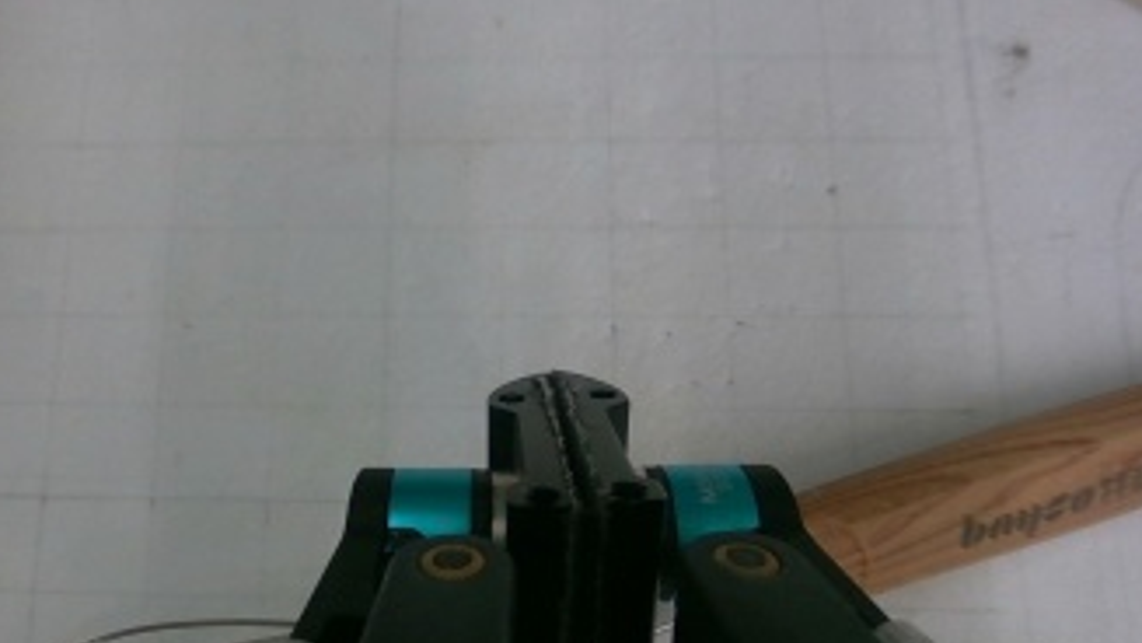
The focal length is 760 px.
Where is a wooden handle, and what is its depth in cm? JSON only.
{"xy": [1056, 473], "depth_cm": 12.7}
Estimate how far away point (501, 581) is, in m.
0.065
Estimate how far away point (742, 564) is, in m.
0.068
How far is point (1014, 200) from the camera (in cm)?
15.6
